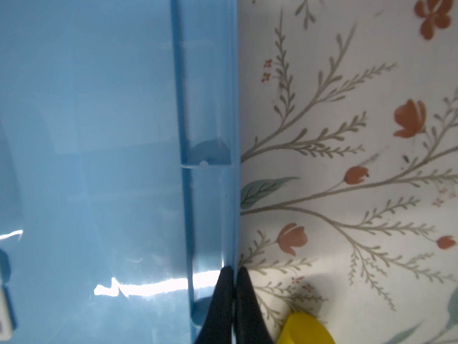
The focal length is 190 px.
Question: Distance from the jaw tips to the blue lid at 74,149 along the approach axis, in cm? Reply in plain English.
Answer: Still 1.8 cm.

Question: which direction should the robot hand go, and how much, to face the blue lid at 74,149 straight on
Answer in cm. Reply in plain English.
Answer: 6.9 cm left and 5.6 cm up should do it.

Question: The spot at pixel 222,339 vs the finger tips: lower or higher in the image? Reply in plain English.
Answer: In the image, the spot at pixel 222,339 appears lower than the finger tips.

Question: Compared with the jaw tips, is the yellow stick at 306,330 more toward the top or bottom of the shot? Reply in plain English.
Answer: The yellow stick at 306,330 is closer to the bottom edge than the jaw tips.

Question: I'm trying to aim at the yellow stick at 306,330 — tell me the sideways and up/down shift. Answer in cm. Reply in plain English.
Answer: Needs 3.6 cm right and 2.2 cm down to point at the yellow stick at 306,330.

